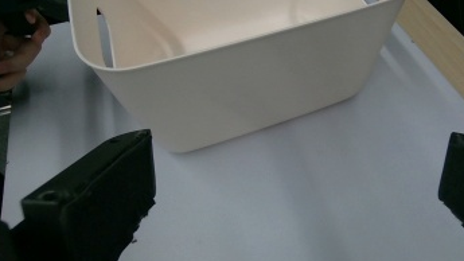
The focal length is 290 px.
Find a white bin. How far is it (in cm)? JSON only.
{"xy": [258, 11], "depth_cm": 39.7}
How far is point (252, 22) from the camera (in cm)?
40.0
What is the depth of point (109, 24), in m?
0.284
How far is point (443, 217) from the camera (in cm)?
27.7
